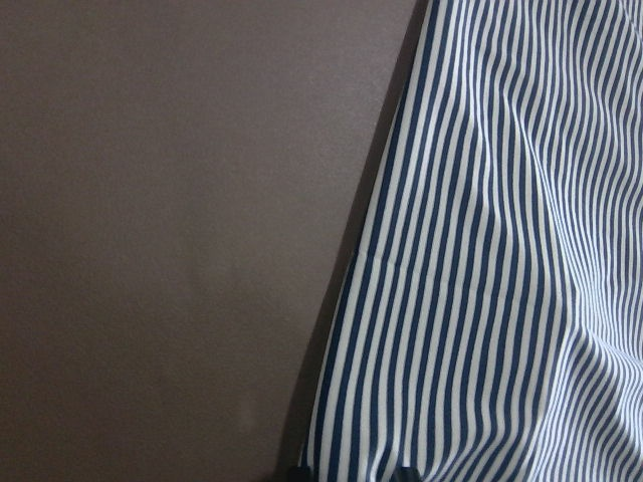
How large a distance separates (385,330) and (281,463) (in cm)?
5.7

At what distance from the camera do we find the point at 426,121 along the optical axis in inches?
7.51

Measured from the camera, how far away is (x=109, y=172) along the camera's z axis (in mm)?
137

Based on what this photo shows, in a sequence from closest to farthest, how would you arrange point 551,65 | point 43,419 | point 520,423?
point 43,419 → point 520,423 → point 551,65

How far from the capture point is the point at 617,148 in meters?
0.249

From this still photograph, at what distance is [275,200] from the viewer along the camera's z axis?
16.2 centimetres

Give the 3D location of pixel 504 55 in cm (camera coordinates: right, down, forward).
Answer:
(8.4, -8.7, 21.5)

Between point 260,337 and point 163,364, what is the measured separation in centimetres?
3.2

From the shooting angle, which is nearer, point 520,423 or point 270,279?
point 270,279

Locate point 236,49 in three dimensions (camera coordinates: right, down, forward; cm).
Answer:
(-2.9, -6.6, 16.0)

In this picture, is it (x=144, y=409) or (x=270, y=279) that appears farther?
(x=270, y=279)

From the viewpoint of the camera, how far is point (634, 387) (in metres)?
0.228

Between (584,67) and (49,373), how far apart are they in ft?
0.895

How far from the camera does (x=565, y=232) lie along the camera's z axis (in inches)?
8.66

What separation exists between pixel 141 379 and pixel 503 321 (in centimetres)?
13.7

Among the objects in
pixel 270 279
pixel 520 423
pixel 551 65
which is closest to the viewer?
pixel 270 279

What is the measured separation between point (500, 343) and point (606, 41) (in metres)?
0.183

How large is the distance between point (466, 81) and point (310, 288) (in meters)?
0.113

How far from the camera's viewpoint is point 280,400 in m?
0.157

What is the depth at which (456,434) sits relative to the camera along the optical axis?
6.77 inches

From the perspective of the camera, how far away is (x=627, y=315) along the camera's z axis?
24.6 centimetres

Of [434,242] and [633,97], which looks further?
[633,97]

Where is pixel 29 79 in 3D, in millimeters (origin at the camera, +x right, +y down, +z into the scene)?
(-82, -46, 130)
